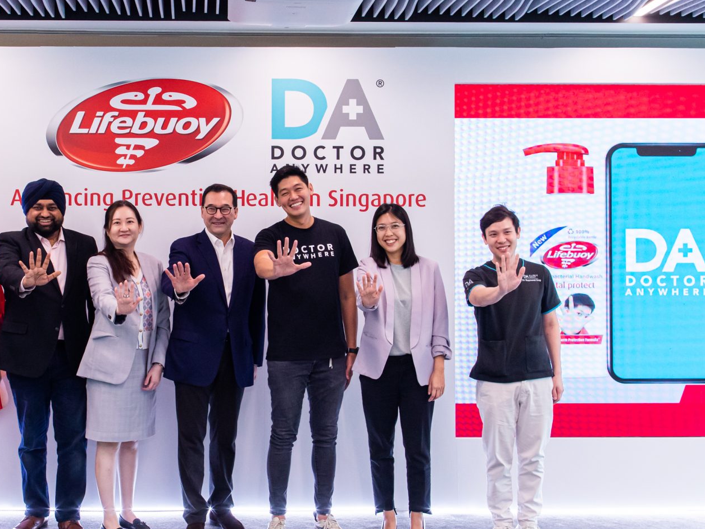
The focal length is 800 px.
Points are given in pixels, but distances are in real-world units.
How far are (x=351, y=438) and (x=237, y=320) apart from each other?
3.96 feet

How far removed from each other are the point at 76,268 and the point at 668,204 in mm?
3547

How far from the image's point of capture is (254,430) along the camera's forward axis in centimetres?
471

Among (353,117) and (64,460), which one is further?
(353,117)

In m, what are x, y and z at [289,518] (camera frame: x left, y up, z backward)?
(0.37, -1.47, -4.61)

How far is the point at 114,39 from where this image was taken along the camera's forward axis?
15.7ft

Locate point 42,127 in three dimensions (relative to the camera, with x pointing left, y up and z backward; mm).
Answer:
(1851, 823, -4551)

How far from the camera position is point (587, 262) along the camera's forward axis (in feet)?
16.6

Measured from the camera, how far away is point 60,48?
15.1ft

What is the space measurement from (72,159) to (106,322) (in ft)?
4.01

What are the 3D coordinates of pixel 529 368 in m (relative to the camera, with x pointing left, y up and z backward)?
(-0.87, -0.52, -4.15)

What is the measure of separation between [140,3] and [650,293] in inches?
139

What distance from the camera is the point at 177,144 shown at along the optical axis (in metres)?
4.67

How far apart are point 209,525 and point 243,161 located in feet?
6.90

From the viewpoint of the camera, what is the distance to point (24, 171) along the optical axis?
14.8ft

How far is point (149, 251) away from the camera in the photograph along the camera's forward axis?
461 cm

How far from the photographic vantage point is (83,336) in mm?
4045

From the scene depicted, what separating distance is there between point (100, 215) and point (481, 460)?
2.71 metres

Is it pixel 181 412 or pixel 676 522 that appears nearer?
pixel 181 412

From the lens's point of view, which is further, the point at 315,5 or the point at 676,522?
the point at 676,522

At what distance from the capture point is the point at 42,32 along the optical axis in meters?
4.67
